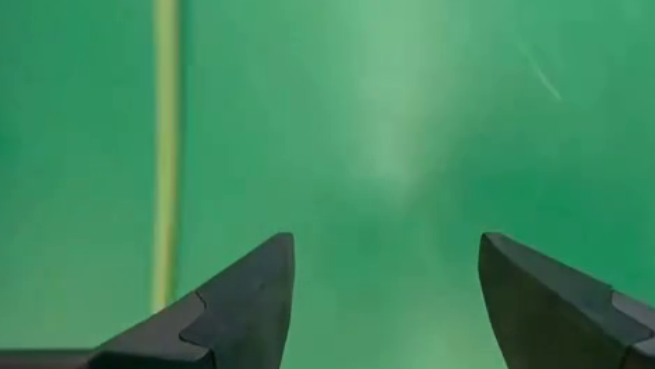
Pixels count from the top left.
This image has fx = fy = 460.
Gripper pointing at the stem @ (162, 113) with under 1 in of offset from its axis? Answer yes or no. no
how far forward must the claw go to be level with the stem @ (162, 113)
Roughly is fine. Roughly 8 cm ahead of the tips.
